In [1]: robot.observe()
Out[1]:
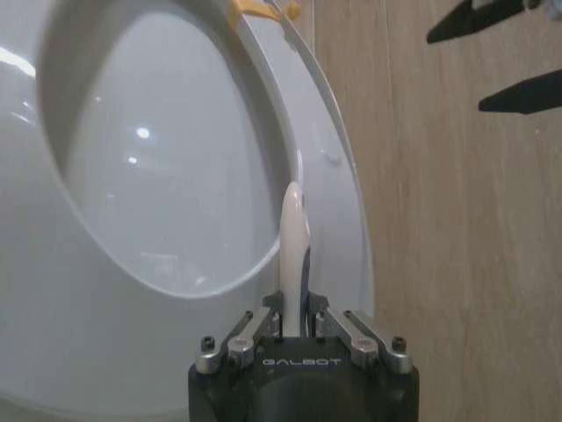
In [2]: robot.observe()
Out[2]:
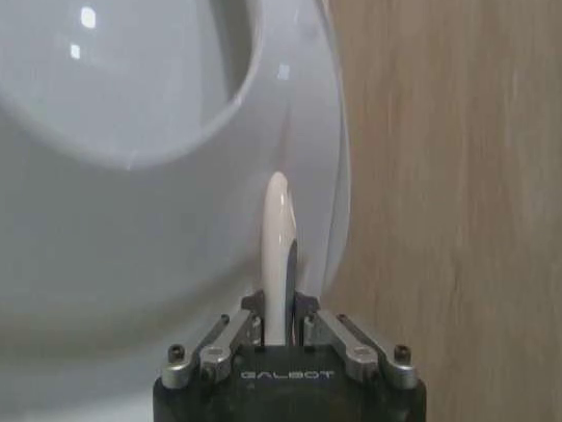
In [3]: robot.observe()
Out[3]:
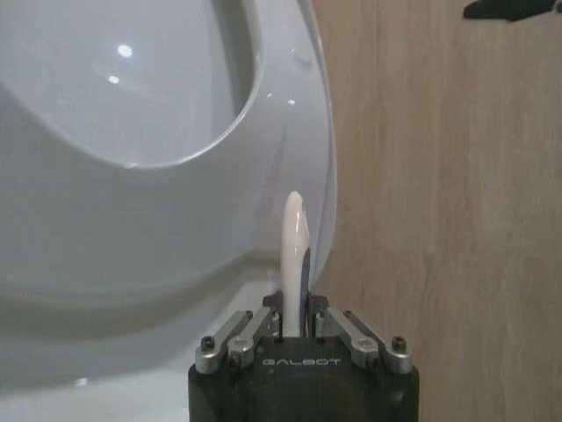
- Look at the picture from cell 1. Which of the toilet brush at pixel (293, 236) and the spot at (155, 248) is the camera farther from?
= spot at (155, 248)
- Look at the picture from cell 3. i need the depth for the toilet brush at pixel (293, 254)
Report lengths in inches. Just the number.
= 7.3
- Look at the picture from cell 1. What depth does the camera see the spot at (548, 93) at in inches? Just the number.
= 9.7
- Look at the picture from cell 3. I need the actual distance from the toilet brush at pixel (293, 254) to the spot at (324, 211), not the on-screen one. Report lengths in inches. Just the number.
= 3.5
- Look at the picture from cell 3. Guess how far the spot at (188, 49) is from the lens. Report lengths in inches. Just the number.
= 11.4
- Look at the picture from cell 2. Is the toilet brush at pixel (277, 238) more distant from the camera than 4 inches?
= yes
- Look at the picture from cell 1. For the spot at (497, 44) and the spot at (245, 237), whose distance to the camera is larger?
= spot at (497, 44)
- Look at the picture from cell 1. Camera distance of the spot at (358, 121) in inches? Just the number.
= 30.7
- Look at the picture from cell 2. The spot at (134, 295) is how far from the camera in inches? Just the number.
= 6.9
